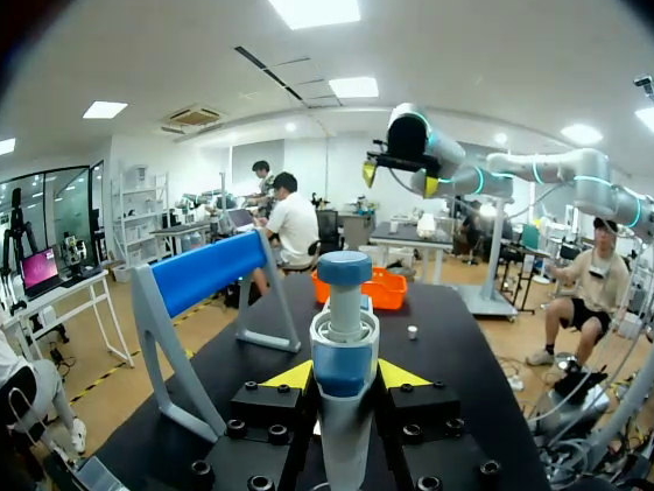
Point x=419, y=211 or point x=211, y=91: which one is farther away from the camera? Point x=419, y=211.
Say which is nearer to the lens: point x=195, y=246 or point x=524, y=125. Point x=524, y=125.
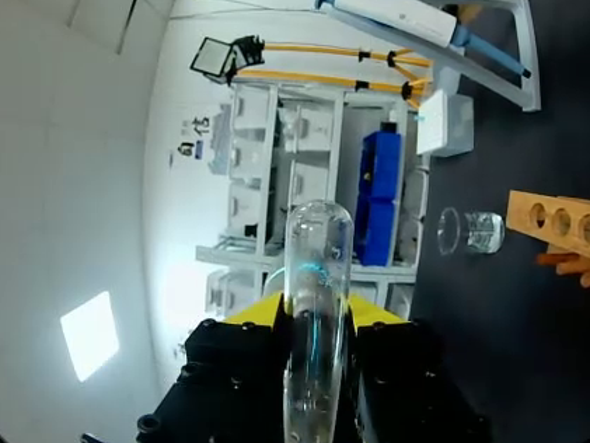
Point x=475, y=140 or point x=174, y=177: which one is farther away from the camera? Point x=174, y=177.
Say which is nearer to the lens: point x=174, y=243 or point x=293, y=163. Point x=293, y=163.
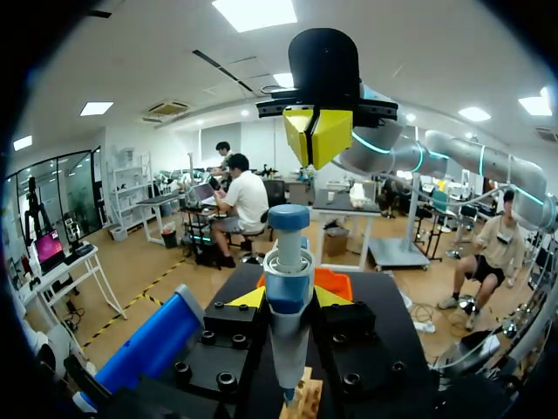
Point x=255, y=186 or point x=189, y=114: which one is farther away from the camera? Point x=189, y=114.
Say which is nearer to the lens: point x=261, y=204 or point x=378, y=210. Point x=378, y=210.
